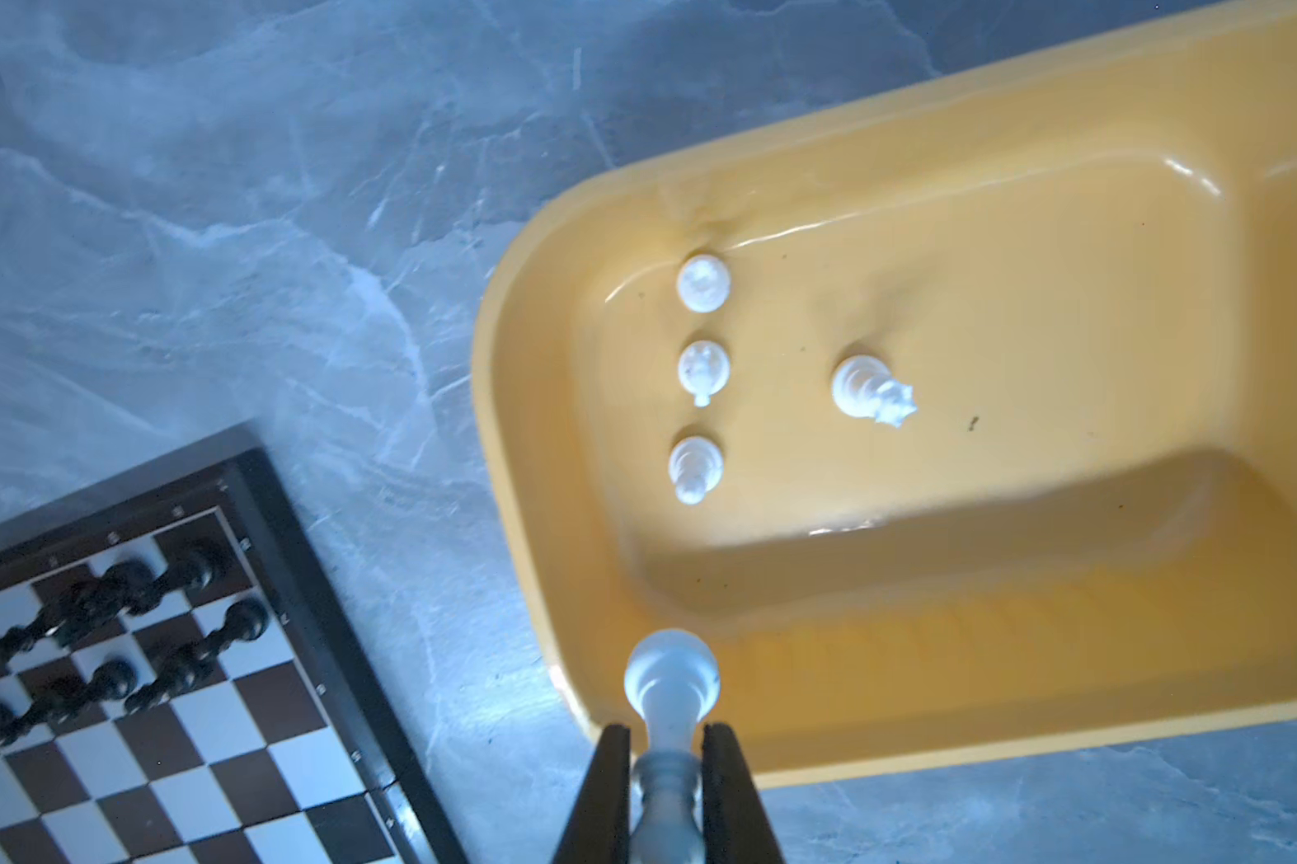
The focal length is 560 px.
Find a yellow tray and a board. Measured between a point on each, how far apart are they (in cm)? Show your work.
Yellow tray: at (1143, 237), depth ≈ 18.0 cm
Board: at (225, 817), depth ≈ 24.8 cm
Offset across the image ≈ 41.5 cm
Depth offset = 24.8 − 18.0 = 6.8 cm
Distance = √(offset across the image² + depth offset²) = √(41.5² + 6.8²) = 42.1 cm
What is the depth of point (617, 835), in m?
0.070
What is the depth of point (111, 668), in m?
0.230
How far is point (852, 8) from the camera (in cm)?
17.7
